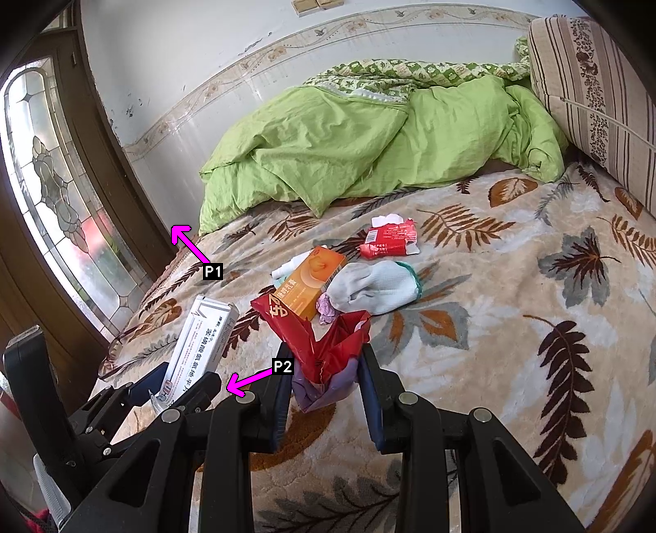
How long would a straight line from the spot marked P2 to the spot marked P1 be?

1.08m.

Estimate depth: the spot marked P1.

1.05m.

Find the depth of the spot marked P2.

0.25m.

